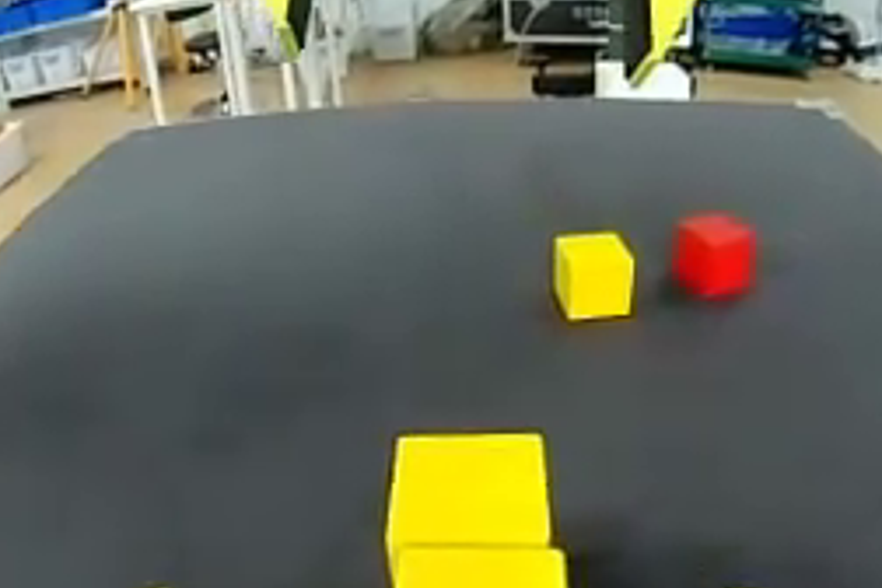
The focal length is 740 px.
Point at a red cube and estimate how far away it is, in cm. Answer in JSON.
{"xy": [715, 250], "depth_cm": 34.9}
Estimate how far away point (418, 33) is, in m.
3.882
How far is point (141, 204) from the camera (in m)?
0.489
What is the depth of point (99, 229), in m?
0.460
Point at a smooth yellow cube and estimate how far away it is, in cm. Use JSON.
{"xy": [467, 491], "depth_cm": 14.2}
